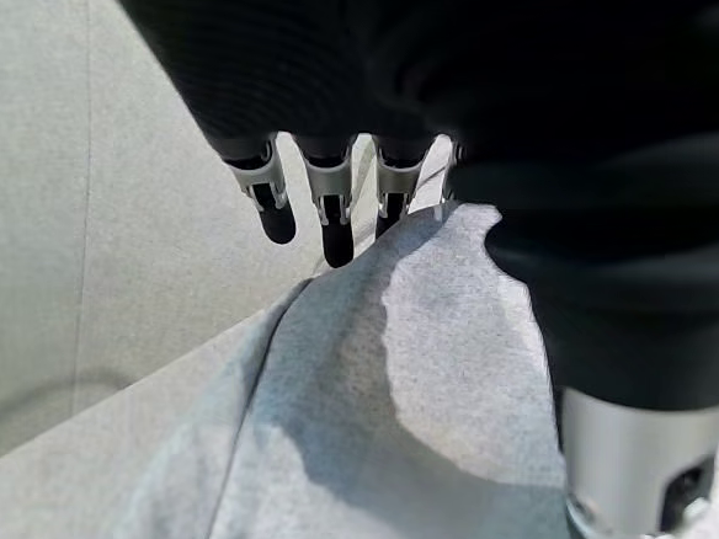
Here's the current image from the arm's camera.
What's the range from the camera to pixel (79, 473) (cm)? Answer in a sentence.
The range from the camera to pixel (79, 473) is 9.5cm.
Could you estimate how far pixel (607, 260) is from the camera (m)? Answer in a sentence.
The distance from the camera to pixel (607, 260) is 0.047m.
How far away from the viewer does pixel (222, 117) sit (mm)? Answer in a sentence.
The range from the camera to pixel (222, 117) is 78mm.
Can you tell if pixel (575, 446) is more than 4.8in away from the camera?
Nope
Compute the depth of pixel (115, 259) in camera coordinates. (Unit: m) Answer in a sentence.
Pixel (115, 259) has a depth from the camera of 0.218m.
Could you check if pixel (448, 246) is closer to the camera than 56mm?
Nope
